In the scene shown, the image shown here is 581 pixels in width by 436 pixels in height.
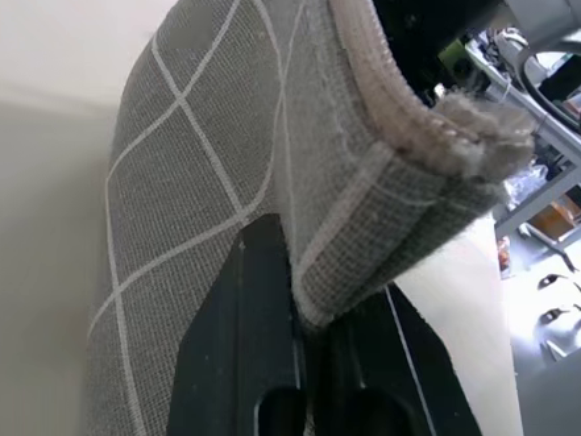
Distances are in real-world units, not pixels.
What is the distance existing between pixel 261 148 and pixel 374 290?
0.052m

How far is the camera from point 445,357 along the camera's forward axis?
65 millimetres

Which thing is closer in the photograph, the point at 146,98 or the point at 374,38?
the point at 374,38

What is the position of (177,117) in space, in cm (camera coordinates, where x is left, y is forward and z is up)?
(2.9, 13.1, 2.6)

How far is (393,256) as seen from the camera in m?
0.061

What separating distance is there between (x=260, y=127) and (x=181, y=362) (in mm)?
62

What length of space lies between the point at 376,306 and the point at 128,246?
74 mm

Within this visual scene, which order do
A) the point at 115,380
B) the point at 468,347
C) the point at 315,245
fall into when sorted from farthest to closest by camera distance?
the point at 468,347
the point at 115,380
the point at 315,245

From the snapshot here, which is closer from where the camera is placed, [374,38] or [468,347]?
[374,38]

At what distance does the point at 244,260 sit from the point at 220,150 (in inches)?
2.03

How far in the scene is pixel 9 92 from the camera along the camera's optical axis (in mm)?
197

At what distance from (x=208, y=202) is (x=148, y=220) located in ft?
0.061

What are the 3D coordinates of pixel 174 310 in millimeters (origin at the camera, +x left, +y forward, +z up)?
(23, 103, -18)

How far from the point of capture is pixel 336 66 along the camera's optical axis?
6.6 cm

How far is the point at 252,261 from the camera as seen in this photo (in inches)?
2.83

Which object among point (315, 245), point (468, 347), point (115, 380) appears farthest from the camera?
point (468, 347)

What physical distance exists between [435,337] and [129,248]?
80mm

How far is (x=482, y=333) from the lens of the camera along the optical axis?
0.293 metres

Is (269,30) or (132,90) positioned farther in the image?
(132,90)

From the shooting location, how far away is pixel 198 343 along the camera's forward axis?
62 millimetres

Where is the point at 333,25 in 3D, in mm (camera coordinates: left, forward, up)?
(-6, 72, 27)

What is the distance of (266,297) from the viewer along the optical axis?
0.066 m

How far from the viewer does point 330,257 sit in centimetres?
6.2
